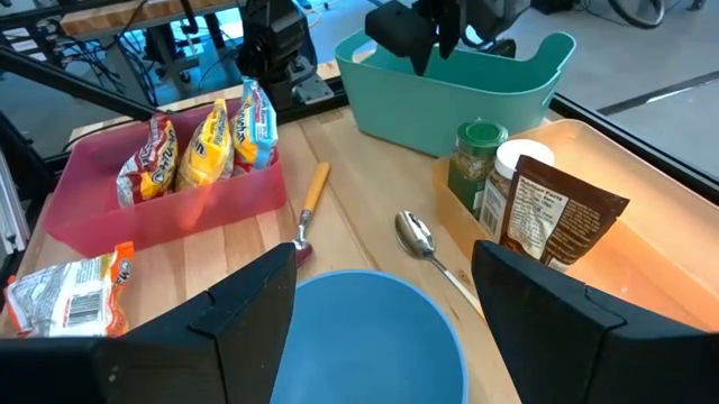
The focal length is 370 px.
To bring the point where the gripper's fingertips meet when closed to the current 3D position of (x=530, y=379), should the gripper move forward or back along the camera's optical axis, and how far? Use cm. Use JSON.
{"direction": "back", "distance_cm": 2.5}

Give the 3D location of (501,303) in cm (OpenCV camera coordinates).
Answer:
(3.8, 2.8, 9.7)

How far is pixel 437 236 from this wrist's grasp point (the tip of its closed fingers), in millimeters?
291

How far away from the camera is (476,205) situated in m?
0.36

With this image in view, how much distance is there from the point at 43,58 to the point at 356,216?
1.56 metres

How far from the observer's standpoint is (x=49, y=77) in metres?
0.43

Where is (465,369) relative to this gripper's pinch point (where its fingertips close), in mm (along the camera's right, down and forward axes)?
(55, 85, 112)

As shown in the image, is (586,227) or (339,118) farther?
(339,118)

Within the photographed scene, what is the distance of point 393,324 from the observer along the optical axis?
286 millimetres

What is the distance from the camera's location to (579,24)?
281.6 centimetres

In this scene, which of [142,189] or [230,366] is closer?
[230,366]

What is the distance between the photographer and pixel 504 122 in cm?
37.9

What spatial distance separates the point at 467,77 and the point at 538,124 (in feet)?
0.54

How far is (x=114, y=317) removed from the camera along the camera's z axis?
1.031ft

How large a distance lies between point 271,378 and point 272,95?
519 millimetres

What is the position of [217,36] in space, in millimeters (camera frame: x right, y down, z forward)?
(-987, -1140, 2555)

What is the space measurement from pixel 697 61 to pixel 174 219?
304.0cm

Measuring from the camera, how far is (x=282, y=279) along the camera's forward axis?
0.09m

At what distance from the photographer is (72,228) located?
1.194 ft

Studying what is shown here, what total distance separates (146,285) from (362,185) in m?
0.26

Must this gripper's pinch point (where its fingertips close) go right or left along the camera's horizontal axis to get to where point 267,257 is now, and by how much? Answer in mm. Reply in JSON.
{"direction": "left", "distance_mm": 34}

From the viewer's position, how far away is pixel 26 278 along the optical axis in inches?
13.01

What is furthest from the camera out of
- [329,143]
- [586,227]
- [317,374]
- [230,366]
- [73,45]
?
[73,45]

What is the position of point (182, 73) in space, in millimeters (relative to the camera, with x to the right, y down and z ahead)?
(-1222, -874, 2537)

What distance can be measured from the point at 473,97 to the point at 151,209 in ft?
1.16

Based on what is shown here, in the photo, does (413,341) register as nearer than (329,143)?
Yes

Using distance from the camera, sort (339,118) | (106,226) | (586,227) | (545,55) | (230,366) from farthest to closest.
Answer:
(339,118)
(545,55)
(106,226)
(586,227)
(230,366)
